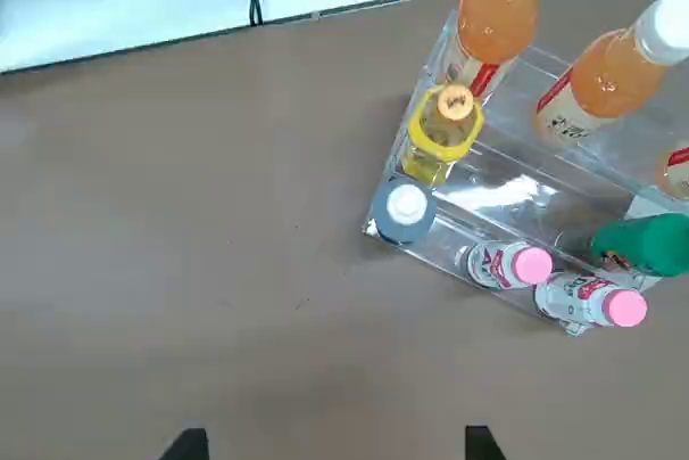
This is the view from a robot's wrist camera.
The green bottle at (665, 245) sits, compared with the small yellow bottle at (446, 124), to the right in the photo.
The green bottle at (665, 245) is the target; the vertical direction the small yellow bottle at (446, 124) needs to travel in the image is down.
